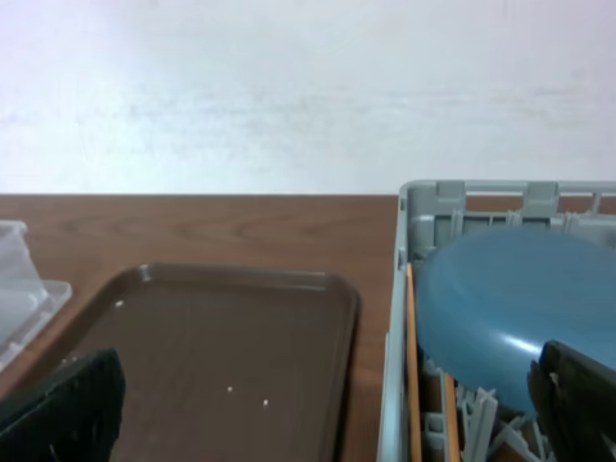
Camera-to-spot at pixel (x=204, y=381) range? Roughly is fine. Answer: 15 inches.
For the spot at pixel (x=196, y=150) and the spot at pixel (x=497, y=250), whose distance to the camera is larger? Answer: The spot at pixel (x=196, y=150) is the more distant one.
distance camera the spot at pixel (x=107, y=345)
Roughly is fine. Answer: It's 17 inches away.
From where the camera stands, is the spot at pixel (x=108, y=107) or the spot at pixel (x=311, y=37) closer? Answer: The spot at pixel (x=311, y=37) is nearer.
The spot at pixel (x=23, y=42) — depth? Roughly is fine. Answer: Somewhere near 25 inches.
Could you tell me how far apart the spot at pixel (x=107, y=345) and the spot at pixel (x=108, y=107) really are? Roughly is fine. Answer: I get 16 inches.
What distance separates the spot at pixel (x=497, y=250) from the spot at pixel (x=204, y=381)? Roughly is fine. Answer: It's about 11 inches.
